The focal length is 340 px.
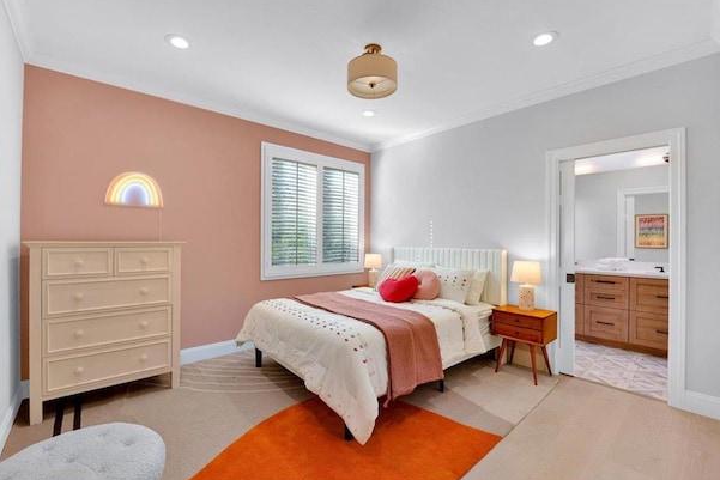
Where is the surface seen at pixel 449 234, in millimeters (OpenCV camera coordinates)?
(1118, -74, 4304)

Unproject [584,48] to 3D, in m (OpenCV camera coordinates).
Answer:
(1.70, -1.46, 2.64)

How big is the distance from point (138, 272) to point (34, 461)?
1.69 m

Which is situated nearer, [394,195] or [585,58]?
[585,58]

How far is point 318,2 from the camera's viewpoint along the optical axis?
7.02ft

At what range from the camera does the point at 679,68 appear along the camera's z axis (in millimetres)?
2728

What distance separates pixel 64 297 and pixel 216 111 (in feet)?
7.46

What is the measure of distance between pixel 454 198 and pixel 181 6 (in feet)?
10.7

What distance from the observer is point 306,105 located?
3770mm

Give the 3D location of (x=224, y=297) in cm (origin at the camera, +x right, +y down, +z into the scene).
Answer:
(-151, 64, 380)

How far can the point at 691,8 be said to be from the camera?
7.22 feet

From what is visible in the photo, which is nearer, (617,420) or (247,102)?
(617,420)

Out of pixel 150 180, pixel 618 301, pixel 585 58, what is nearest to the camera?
pixel 585 58

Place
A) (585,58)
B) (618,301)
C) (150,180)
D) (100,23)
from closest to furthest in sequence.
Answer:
(100,23) → (585,58) → (150,180) → (618,301)

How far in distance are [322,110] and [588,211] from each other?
13.7 feet

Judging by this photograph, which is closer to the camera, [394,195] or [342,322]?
[342,322]

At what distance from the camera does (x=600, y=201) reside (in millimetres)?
5038

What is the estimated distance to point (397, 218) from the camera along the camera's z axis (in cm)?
498

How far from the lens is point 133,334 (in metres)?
2.75

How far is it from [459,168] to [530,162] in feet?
2.74

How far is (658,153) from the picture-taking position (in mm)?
4148

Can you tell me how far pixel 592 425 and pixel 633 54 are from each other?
2835 mm

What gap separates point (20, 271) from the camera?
2684mm
